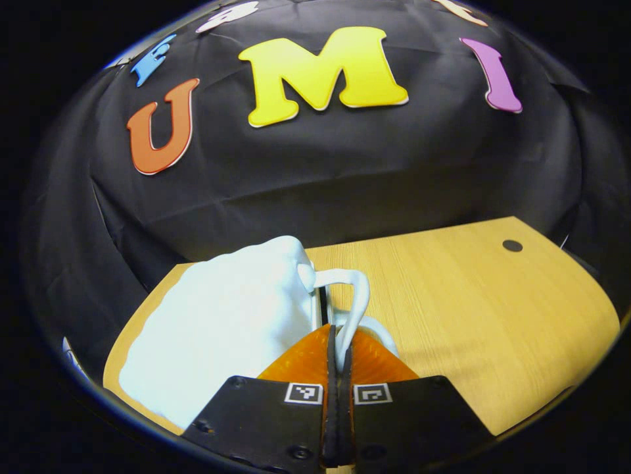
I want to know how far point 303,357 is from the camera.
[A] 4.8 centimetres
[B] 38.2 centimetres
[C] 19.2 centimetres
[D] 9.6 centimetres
[D]

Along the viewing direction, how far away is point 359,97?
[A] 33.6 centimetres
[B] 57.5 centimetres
[A]

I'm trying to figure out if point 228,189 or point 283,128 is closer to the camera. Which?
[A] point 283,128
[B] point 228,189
[A]

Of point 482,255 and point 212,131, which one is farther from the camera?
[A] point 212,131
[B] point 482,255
[A]

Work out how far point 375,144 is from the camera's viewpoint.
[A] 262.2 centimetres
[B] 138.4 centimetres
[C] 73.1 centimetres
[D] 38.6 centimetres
[D]

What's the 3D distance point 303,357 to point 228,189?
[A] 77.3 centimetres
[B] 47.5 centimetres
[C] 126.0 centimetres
[B]

